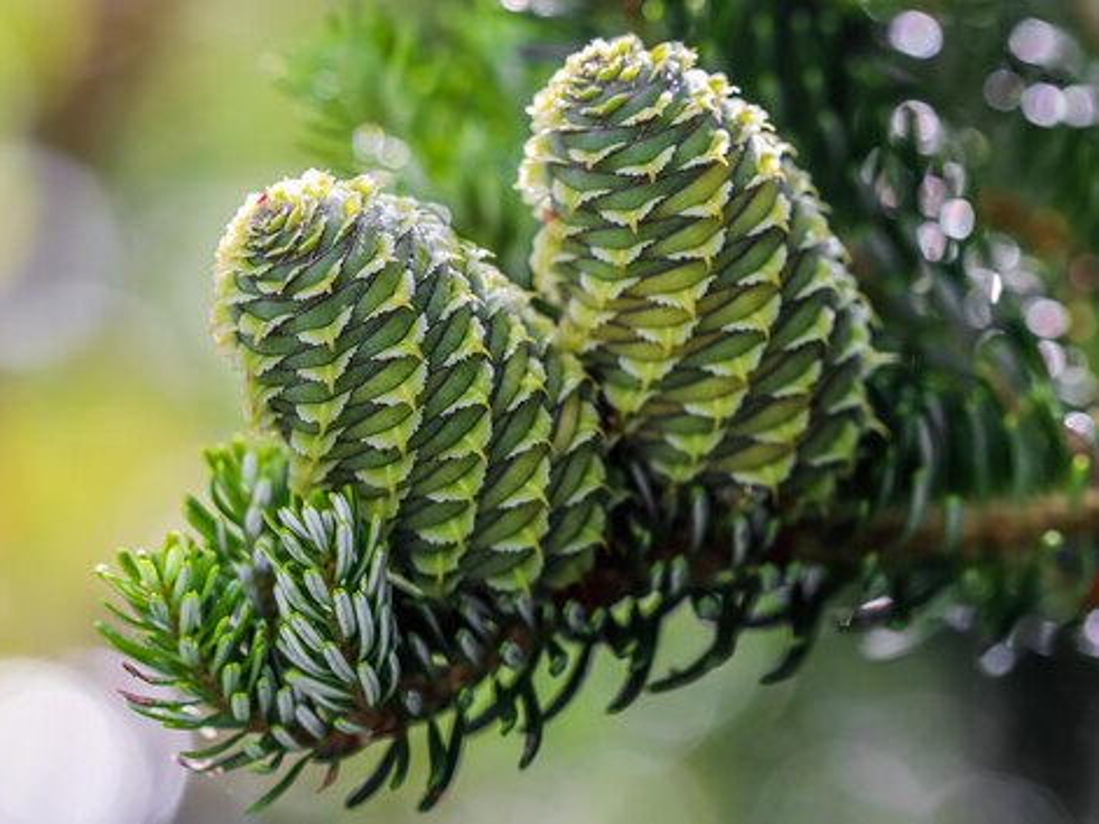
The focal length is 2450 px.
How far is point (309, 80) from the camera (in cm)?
33.4
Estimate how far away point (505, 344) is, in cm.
26.8
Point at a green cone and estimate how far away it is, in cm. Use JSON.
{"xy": [696, 274], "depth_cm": 27.0}
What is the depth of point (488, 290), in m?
0.271
